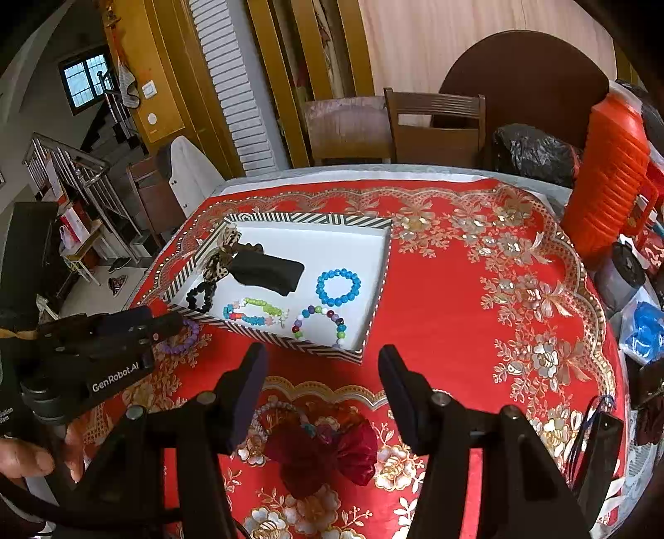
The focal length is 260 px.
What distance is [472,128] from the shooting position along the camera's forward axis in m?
0.735

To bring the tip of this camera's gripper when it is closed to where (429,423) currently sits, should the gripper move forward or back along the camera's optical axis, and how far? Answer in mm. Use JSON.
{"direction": "back", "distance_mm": 59}

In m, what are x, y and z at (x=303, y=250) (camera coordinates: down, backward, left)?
(-0.055, -0.417, 0.028)

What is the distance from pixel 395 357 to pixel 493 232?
40.2 centimetres

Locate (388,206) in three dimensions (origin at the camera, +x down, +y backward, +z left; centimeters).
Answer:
(-14.9, -46.7, -13.0)

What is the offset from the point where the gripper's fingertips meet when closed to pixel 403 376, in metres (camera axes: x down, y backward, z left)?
(0.001, 0.035, -0.032)

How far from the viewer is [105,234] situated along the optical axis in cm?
185.7

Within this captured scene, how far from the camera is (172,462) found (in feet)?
0.719

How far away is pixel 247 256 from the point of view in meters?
0.379

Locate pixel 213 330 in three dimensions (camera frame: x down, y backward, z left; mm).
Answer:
(69, -346, 158)

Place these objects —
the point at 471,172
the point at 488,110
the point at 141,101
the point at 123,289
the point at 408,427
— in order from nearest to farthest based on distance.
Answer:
the point at 408,427 → the point at 471,172 → the point at 488,110 → the point at 141,101 → the point at 123,289

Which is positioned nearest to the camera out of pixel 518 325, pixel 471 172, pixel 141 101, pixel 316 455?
pixel 316 455

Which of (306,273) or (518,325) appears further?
(306,273)

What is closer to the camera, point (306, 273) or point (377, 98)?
point (306, 273)

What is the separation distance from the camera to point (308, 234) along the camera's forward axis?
442mm

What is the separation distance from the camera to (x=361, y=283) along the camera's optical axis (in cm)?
35.2

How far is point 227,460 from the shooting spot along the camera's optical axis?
0.221m

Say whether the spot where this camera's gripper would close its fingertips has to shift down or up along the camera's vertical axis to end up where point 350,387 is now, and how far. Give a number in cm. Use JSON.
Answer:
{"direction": "down", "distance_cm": 7.8}

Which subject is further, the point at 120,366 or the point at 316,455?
the point at 316,455

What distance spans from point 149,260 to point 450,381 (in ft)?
8.037

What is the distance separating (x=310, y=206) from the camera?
512 millimetres

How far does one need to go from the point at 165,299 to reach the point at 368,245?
0.347 metres

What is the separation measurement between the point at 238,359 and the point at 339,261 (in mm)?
205

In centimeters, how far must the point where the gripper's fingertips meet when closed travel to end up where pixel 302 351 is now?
17.7

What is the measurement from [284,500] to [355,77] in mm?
1183

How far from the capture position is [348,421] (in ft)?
0.778

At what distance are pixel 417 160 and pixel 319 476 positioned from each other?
988mm
